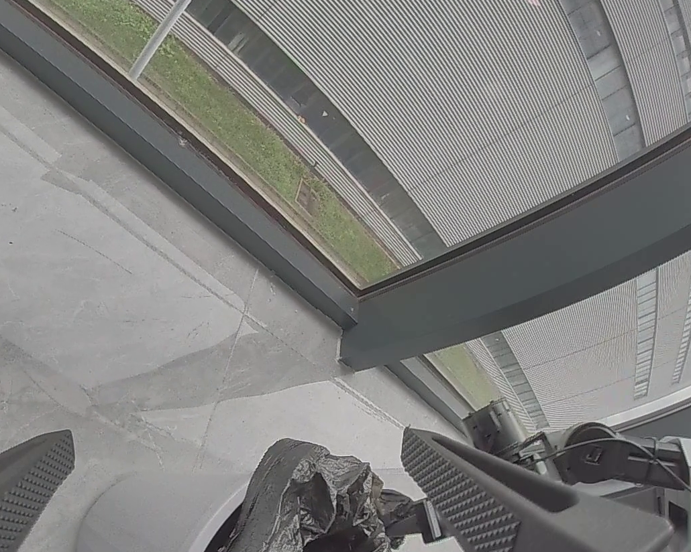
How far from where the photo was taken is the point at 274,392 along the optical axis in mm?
565

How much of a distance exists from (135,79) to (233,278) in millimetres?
395

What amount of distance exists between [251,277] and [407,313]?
0.321 m

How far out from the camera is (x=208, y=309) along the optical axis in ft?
1.676

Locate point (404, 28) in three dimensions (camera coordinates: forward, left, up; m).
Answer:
(0.446, -0.106, 0.349)

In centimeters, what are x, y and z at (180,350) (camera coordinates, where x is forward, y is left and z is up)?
(44.2, 22.5, -10.7)

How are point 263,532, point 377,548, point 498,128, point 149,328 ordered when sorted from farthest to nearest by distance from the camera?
point 498,128 → point 149,328 → point 377,548 → point 263,532

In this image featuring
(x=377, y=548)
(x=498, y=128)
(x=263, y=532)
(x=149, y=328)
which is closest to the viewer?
(x=263, y=532)

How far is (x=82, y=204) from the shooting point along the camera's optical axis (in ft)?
1.237

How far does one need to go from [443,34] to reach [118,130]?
519mm

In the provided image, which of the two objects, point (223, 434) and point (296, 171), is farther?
point (296, 171)

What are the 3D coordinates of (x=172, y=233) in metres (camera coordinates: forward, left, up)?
(0.498, 0.270, 0.068)

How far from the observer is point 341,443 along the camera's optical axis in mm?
670

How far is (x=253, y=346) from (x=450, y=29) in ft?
1.902

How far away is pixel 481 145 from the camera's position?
58.4 cm

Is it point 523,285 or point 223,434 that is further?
point 523,285

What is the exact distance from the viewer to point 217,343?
1.648 feet

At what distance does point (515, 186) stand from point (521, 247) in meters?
0.110

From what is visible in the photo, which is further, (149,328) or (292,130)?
(292,130)

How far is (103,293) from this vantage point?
0.369 metres

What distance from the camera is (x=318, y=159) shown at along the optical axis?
0.605 m

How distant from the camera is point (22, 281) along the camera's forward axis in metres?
0.281

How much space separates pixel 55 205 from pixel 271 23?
40.8 centimetres
